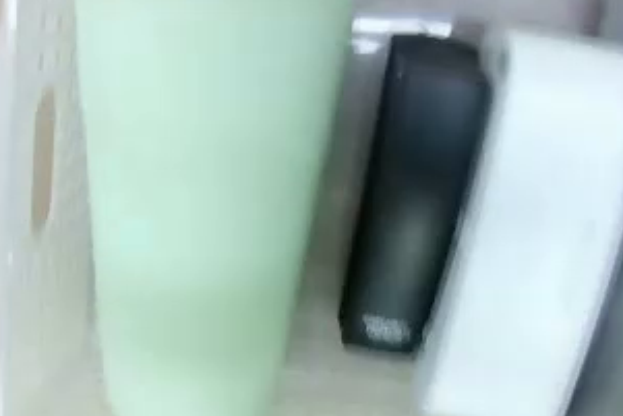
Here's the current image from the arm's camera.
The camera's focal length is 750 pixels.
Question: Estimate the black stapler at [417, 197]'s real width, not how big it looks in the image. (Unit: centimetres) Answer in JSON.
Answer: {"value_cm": 3.3}

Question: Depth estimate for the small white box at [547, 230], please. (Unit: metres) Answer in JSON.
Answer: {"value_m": 0.214}

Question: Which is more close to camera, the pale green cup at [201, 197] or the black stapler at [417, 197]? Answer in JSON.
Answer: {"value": "pale green cup"}

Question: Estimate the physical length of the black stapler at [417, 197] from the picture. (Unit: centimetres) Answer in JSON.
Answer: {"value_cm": 10.8}

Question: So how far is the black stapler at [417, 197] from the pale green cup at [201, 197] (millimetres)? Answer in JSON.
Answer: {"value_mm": 73}

